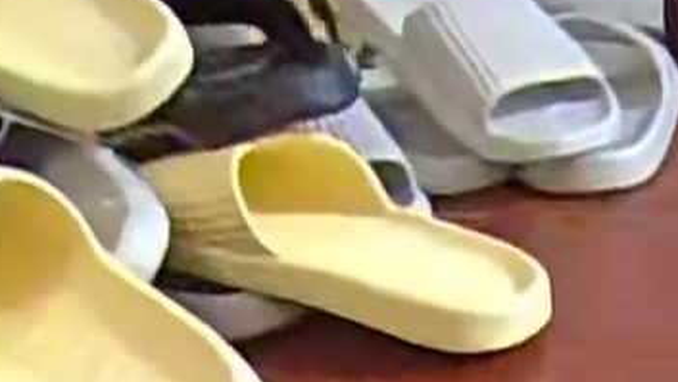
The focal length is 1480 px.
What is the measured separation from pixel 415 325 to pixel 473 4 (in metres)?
0.308

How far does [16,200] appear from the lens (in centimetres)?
62.3

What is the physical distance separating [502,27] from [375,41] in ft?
0.265

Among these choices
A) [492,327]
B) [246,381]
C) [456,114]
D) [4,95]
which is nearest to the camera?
[246,381]

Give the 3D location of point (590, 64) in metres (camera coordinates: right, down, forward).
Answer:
(0.166, -0.083, 0.983)

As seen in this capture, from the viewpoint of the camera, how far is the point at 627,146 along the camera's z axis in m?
0.866

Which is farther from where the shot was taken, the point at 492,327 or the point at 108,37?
the point at 108,37

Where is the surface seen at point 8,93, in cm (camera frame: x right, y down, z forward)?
(-16.5, -4.9, 74.7)

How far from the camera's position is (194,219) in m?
0.707

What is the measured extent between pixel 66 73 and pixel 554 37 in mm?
344

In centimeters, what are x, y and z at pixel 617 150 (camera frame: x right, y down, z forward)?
(16.2, -2.3, 86.4)

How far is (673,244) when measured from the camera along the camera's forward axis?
91.5 centimetres

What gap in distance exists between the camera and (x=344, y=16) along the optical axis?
94.7 centimetres

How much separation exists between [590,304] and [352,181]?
0.766 ft

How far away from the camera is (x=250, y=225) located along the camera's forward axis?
0.694 m

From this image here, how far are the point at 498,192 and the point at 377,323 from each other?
202mm

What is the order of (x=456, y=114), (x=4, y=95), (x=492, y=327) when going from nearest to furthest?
1. (x=492, y=327)
2. (x=4, y=95)
3. (x=456, y=114)

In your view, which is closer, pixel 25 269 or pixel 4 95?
pixel 25 269

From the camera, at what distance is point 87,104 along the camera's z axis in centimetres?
73.7

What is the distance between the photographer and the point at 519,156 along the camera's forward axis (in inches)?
32.94

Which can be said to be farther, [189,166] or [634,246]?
[634,246]

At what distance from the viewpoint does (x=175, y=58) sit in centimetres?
71.9

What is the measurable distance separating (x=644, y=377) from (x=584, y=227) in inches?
5.57
